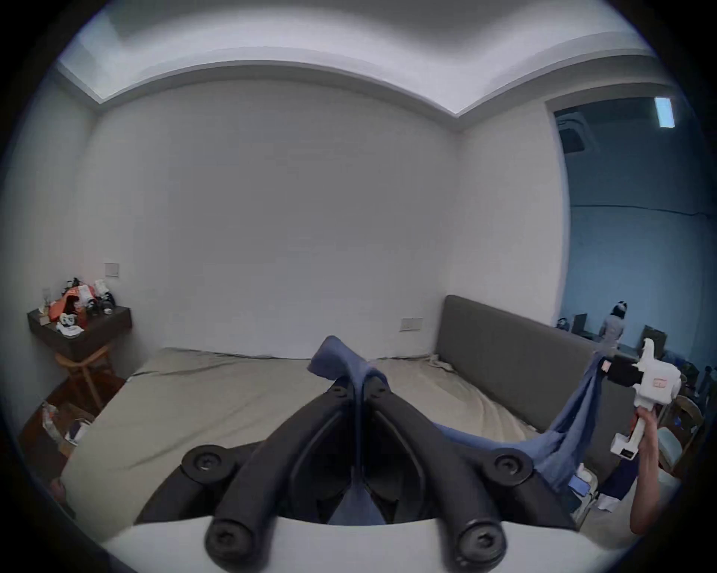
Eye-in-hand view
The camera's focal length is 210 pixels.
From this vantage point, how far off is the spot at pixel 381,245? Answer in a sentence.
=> I'd say 1301 mm.
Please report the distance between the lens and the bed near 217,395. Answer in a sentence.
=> That's 753 mm.
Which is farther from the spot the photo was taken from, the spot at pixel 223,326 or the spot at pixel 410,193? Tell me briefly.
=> The spot at pixel 410,193, by depth.
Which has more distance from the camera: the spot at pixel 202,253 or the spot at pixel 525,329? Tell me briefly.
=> The spot at pixel 202,253, by depth.
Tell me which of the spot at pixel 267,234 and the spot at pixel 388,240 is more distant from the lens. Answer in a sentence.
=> The spot at pixel 388,240 is the farther one.
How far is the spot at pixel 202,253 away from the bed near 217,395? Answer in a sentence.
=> They're about 764 mm apart.
